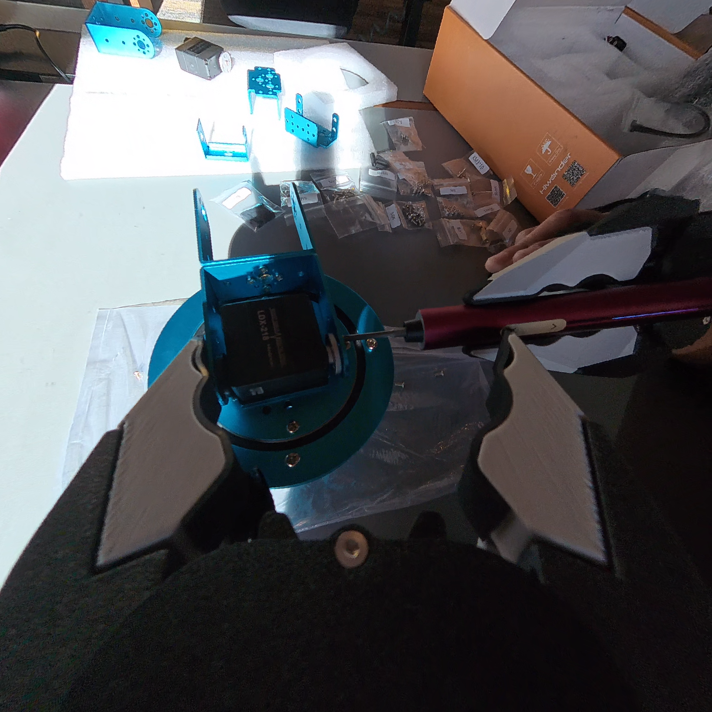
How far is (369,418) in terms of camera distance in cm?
14.6

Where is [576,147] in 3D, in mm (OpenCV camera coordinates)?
(207, -196, 280)

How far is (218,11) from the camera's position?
195.2 centimetres

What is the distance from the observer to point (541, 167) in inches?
12.33

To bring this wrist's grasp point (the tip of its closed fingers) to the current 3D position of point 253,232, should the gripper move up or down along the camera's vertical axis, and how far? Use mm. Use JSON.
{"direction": "up", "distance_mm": 101}

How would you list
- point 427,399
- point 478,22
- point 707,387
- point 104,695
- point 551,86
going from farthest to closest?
point 551,86, point 478,22, point 707,387, point 427,399, point 104,695

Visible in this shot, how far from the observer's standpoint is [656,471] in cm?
23.5

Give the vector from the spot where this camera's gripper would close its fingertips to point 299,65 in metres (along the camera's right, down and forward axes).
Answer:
(-0.072, -0.352, 0.225)

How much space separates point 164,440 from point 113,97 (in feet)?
1.476

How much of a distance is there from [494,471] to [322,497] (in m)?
0.153

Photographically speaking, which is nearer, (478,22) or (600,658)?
(600,658)

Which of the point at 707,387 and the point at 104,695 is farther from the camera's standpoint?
the point at 707,387

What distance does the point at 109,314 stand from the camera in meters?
0.228

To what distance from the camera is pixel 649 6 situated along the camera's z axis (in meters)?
0.423

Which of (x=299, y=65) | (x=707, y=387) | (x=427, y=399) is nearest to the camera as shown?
(x=427, y=399)

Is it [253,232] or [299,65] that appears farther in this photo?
[299,65]

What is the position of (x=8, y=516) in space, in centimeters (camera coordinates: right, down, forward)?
(-19.8, 9.2, 17.1)

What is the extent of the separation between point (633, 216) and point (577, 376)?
0.155 metres

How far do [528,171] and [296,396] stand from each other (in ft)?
1.185

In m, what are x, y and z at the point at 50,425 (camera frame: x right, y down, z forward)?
(-0.197, 0.045, 0.192)

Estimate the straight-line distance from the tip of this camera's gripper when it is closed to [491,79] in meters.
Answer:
0.371

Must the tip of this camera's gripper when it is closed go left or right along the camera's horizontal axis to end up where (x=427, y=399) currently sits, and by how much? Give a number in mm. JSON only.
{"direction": "right", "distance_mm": 56}

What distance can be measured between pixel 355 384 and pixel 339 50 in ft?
1.633

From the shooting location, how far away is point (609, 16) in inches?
17.33

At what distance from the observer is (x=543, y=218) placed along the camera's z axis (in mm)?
330

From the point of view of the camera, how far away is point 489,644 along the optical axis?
41mm

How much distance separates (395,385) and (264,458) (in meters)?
0.126
